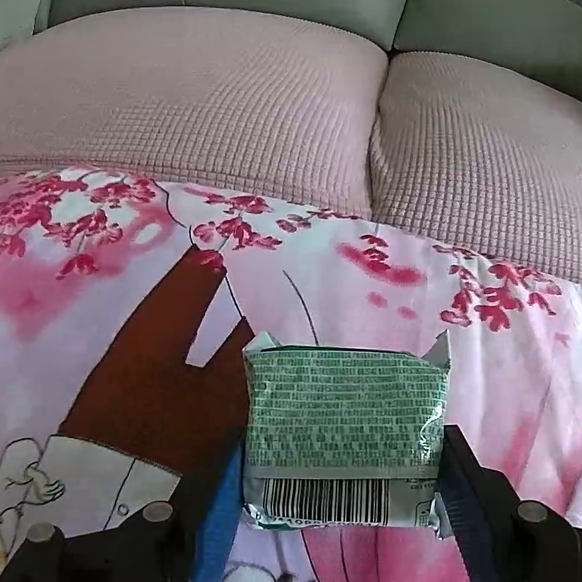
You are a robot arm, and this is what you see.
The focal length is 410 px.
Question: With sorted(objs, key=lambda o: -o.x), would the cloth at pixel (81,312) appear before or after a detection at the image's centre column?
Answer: after

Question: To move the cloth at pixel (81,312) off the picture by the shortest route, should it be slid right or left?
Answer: left

